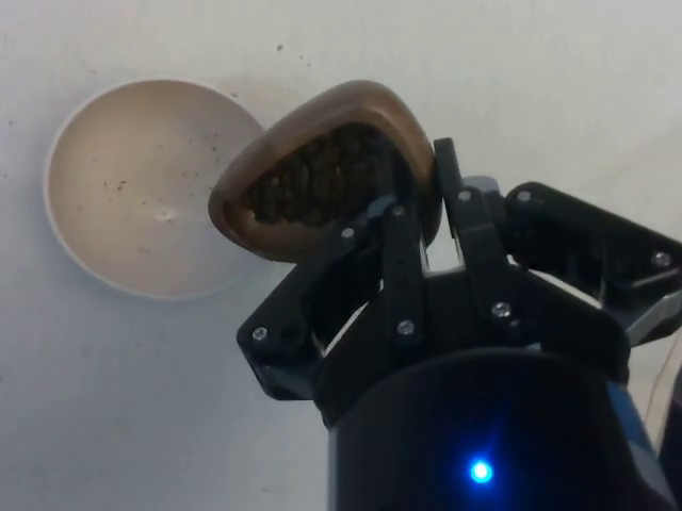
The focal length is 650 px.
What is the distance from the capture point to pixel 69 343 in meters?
0.414

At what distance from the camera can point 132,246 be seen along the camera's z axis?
1.223ft

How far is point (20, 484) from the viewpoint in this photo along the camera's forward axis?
45.1cm

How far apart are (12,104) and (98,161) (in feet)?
0.175

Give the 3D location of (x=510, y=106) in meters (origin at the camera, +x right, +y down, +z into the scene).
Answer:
(0.106, -0.101, 0.411)

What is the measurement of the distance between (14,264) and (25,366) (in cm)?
7.1

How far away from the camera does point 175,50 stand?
0.356 meters

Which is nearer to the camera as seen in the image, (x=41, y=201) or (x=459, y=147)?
(x=41, y=201)

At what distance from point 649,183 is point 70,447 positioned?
1.441 ft

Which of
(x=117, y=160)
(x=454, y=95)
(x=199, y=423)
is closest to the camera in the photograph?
(x=117, y=160)

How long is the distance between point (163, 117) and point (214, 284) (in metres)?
0.096

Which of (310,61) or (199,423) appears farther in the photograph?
(199,423)

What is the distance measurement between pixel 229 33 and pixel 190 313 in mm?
176

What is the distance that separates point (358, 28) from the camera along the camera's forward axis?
0.371m

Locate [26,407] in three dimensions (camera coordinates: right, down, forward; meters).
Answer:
(-0.207, 0.092, 0.427)

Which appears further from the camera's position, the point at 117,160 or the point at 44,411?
the point at 44,411

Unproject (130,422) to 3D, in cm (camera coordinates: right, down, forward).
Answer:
(-14.6, 10.7, 44.8)

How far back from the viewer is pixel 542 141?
0.425m

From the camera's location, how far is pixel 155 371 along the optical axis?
1.429ft

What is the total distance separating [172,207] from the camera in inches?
15.13

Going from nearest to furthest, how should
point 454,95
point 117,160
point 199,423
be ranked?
1. point 117,160
2. point 454,95
3. point 199,423

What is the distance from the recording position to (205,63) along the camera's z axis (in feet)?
1.188

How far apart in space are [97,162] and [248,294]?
126 mm
